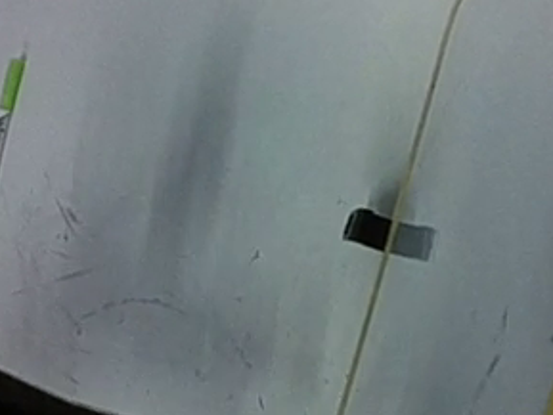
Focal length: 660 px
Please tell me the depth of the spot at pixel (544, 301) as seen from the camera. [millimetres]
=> approx. 232 millimetres
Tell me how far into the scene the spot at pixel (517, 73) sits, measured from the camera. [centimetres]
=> approx. 25.2 centimetres
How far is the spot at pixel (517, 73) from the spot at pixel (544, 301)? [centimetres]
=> approx. 9.3 centimetres
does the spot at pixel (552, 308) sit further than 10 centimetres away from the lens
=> yes
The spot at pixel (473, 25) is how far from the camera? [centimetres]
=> approx. 26.8 centimetres
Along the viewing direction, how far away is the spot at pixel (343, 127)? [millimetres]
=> approx. 302 millimetres
